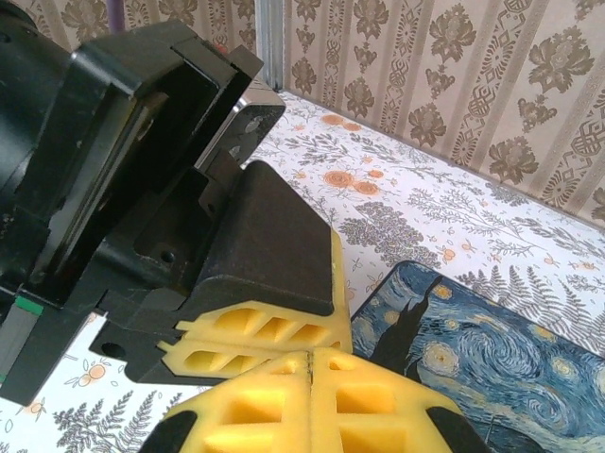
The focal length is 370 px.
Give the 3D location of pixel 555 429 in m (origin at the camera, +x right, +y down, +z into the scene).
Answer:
(0.138, 0.112, 0.201)

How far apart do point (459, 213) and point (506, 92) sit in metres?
0.183

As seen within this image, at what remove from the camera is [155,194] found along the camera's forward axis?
0.088 metres

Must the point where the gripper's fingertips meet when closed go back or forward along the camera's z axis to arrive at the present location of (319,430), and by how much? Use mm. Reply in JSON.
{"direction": "back", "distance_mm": 35}

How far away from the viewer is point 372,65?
621 mm

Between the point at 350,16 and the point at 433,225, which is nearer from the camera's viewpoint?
the point at 433,225

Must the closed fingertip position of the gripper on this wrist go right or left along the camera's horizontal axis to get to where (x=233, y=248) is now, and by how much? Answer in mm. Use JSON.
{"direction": "left", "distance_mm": 17}

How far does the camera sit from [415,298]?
0.875ft

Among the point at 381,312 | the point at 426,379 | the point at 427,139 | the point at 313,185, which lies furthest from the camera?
the point at 427,139

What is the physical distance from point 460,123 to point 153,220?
1.855ft

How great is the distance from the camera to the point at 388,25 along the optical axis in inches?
22.41

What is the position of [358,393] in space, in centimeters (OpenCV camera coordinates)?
(1.0, 3.3, 7.2)

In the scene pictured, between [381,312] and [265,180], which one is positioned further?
[381,312]

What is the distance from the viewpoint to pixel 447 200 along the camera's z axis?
0.483 meters

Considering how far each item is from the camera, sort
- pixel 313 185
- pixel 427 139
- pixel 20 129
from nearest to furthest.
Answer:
pixel 20 129 → pixel 313 185 → pixel 427 139

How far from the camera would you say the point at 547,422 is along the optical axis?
20.4 cm

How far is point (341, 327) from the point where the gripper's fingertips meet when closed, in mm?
16

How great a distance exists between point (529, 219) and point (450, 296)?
268mm

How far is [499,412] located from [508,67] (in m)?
0.442

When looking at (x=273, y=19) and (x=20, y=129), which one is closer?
(x=20, y=129)

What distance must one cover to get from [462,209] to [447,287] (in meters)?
0.225

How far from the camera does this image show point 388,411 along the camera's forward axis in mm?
70

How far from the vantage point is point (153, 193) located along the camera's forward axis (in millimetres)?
88

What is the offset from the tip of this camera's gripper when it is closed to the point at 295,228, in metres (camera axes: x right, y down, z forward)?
(-0.004, -0.035, 0.014)

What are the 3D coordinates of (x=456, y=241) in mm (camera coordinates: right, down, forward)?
(174, 17, 425)

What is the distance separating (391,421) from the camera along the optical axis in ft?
0.198

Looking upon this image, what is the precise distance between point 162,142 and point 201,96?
0.048ft
